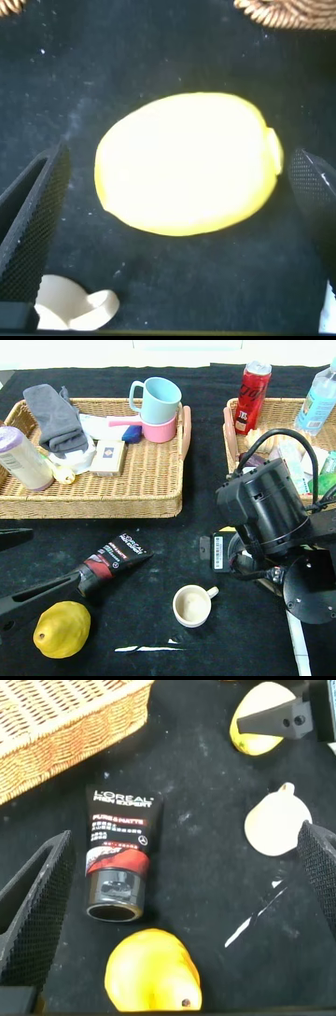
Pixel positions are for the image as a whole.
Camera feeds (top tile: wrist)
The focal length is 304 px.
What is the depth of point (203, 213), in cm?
11.8
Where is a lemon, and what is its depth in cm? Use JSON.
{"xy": [185, 202], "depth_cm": 11.7}
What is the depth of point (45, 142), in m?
0.17
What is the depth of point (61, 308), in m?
0.15
